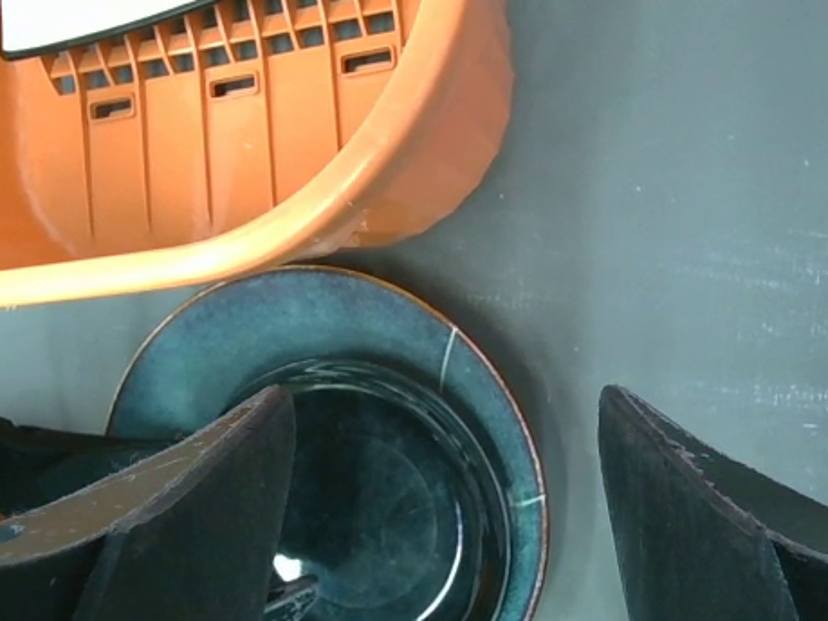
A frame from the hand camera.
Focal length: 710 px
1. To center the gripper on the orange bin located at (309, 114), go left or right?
left
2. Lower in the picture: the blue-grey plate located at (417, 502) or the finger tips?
the blue-grey plate located at (417, 502)
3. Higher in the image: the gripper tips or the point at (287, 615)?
the gripper tips
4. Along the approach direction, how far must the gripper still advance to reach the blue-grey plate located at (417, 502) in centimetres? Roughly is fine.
5
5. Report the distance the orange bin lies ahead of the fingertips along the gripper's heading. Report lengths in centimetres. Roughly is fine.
18
